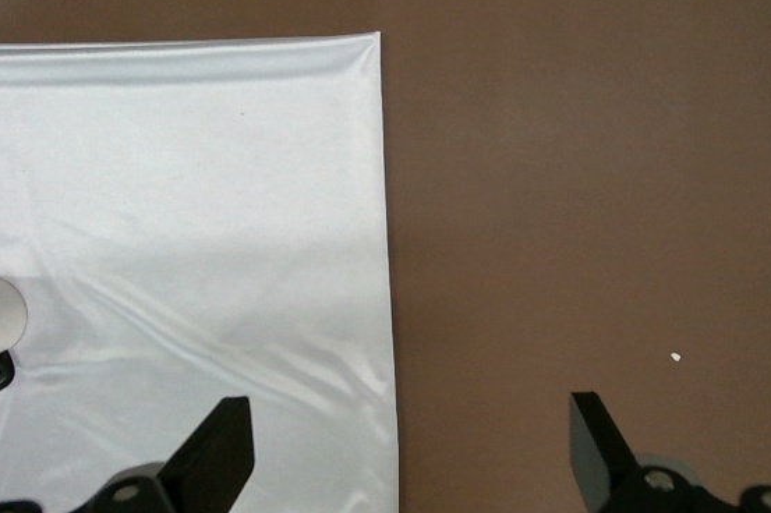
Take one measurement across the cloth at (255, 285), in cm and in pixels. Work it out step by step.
Physical span ≈ 40.7 cm
Edge pixels: (16, 285), (389, 285)
Apparent span = 389 - 16 = 373 px
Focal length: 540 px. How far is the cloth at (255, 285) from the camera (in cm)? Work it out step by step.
Distance = focal length * physical span / apparent span = 540 * 40.7 / 373 = 58.9 cm
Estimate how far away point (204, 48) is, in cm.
56.1
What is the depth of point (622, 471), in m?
0.11
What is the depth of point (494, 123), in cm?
56.0
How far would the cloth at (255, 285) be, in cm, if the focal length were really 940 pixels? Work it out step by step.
Distance = focal length * physical span / apparent span = 940 * 40.7 / 373 = 102.6 cm
